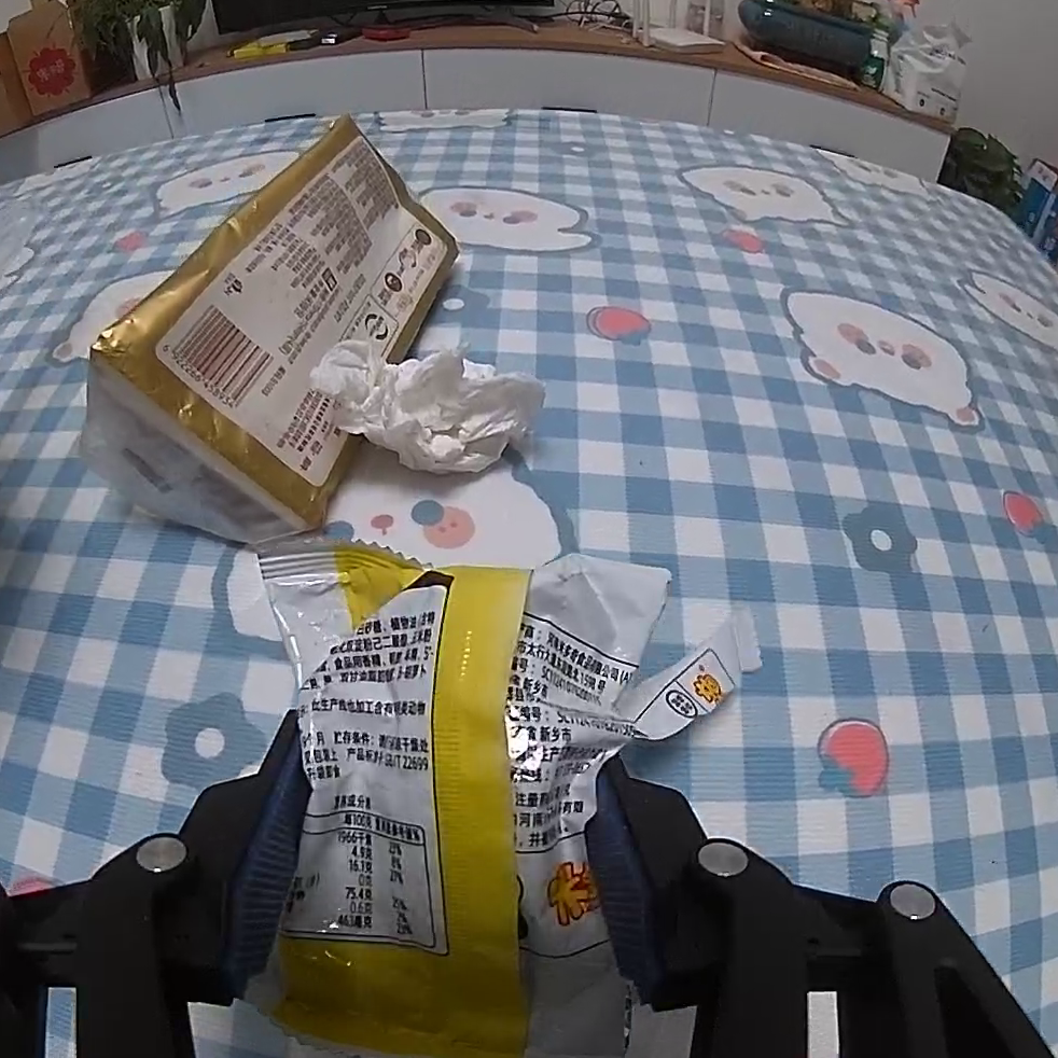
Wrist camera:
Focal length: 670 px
Input: How long does the white tissue at <442, 411> measure from end to end (inches)?
Output: 2.3
Input: 0.7 inches: is the white tissue at <442, 411> wider than that? Reply YES or NO.
Output: YES
Input: depth of the gold packet at <208, 426>
[inches]
Output: 6.8
Input: Any idea how far the white tissue at <442, 411> is from the gold packet at <208, 426> (inches)?
Output: 2.7
